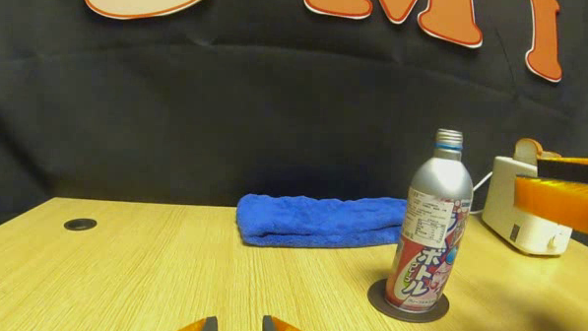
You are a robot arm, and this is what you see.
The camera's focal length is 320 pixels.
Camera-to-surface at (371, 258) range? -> 15.9 inches
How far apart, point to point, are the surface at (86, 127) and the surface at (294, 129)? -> 14.6 inches
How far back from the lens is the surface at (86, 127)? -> 18.4 inches
